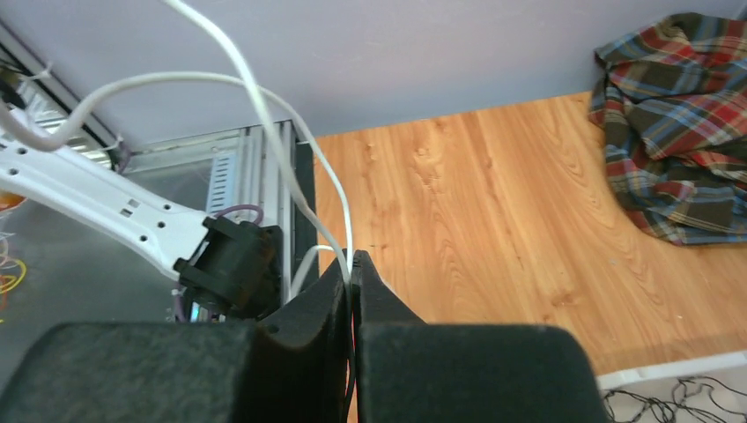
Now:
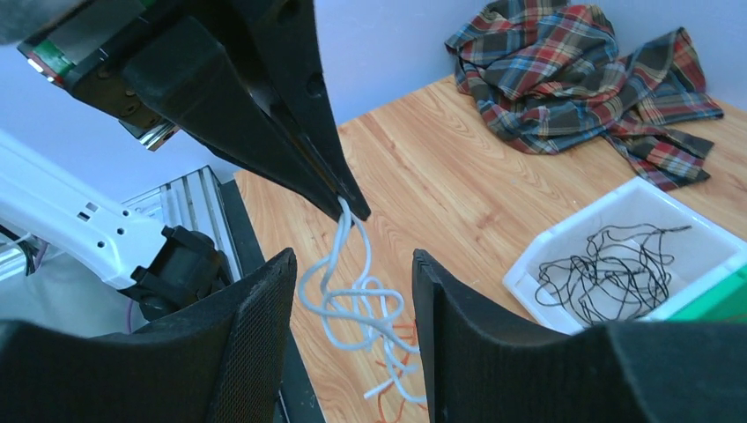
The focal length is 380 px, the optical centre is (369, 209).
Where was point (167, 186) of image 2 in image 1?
[247, 130]
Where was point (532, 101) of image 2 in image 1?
[678, 167]
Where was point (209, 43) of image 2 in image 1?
moved
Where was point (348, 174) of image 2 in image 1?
moved
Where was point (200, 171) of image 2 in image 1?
[281, 123]
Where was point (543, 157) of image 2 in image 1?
[661, 243]
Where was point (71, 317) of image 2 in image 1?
hidden
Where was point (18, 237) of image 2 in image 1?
[107, 144]
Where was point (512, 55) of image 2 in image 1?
[677, 100]
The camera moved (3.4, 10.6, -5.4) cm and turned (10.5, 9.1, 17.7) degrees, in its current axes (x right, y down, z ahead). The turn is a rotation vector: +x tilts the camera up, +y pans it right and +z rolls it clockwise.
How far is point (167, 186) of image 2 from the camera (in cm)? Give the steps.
In image 1: (247, 130)
Lens distortion: small
With the camera's turn undone = (247, 130) rotated by (-10.5, -9.1, -17.7) degrees = (170, 249)
Parallax in y = 249 - 186 = 63 px
Pixels from centre = 249 - 209 = 40 px
Depth = (focal length * move down - pixels from centre * move ahead) / parallax = (380 * 10.6 - 40 * (-5.4)) / 63 = (4028 - (-216)) / 63 = 4244 / 63 = 67.4 cm
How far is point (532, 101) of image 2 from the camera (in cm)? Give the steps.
In image 1: (678, 167)
Lens distortion: small
With the camera's turn undone = (678, 167) rotated by (-10.5, -9.1, -17.7) degrees = (571, 164)
Parallax in y = 164 - 101 = 63 px
Pixels from centre = 164 - 209 = -45 px
Depth = (focal length * move down - pixels from centre * move ahead) / parallax = (380 * 10.6 - (-45) * (-5.4)) / 63 = (4028 - 243) / 63 = 3785 / 63 = 60.1 cm
